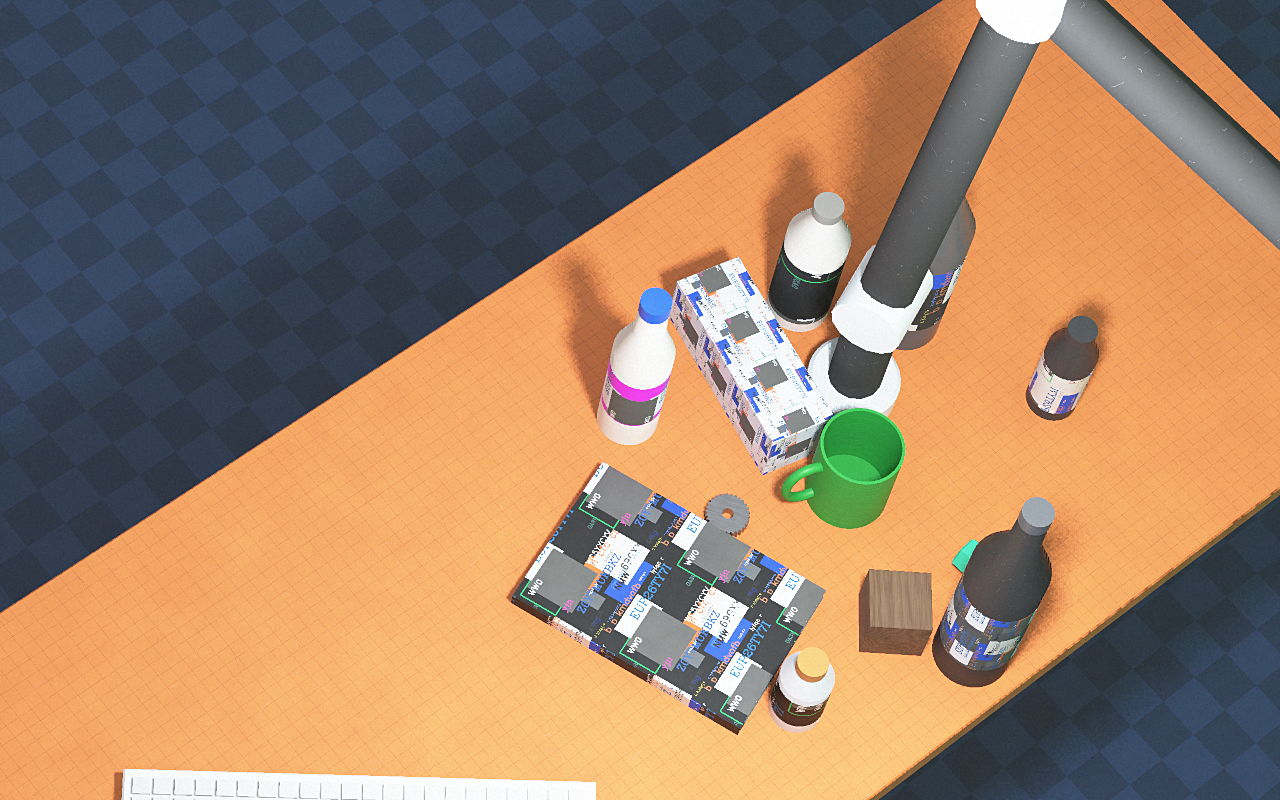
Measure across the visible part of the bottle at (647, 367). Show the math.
Real span ~ 5.9 cm
Edge pixels: (610, 358), (670, 373)
Span in the image = sqrt((670 - 610)**2 + (373 - 358)**2) = 62 px
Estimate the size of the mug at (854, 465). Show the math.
Real span ~ 11.8 cm
Edge pixels: (818, 516), (889, 419)
Span in the image = sqrt((889 - 818)**2 + (516 - 419)**2) = 120 px
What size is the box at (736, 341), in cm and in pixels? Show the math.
Real span ~ 20.9 cm
Edge pixels: (696, 273), (804, 456)
Span in the image = sqrt((804 - 696)**2 + (456 - 273)**2) = 212 px
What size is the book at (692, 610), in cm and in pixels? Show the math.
Real span ~ 25.0 cm
Edge pixels: (556, 531), (781, 662)
Span in the image = sqrt((781 - 556)**2 + (662 - 531)**2) = 260 px
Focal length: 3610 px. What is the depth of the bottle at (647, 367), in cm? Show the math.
Depth = focal length * real span / span in the image = 3610 * 5.9 / 62 = 343.5 cm
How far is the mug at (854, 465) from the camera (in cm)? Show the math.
Depth = focal length * real span / span in the image = 3610 * 11.8 / 120 = 355.0 cm
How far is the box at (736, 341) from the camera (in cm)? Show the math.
Depth = focal length * real span / span in the image = 3610 * 20.9 / 212 = 355.9 cm
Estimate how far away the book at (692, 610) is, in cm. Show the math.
Depth = focal length * real span / span in the image = 3610 * 25.0 / 260 = 347.1 cm
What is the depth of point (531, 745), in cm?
336.8
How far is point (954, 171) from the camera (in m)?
3.163
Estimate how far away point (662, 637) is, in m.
3.418
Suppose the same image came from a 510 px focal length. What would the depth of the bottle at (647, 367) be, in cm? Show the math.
Depth = focal length * real span / span in the image = 510 * 5.9 / 62 = 48.5 cm
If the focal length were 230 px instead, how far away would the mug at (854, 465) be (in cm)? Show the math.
Depth = focal length * real span / span in the image = 230 * 11.8 / 120 = 22.6 cm
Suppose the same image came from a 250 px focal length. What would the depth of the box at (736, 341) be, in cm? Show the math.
Depth = focal length * real span / span in the image = 250 * 20.9 / 212 = 24.6 cm
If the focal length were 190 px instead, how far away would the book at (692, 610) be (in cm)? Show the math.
Depth = focal length * real span / span in the image = 190 * 25.0 / 260 = 18.3 cm
